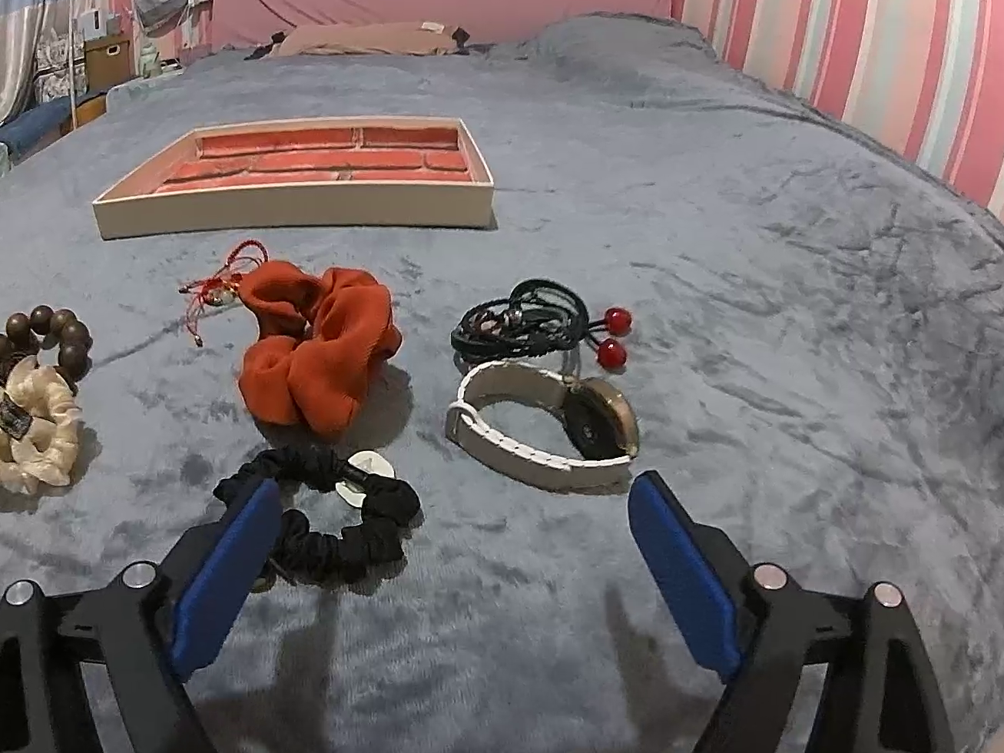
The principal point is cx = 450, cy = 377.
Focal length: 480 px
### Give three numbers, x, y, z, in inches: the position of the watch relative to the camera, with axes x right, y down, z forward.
2.5, 1.1, 7.7

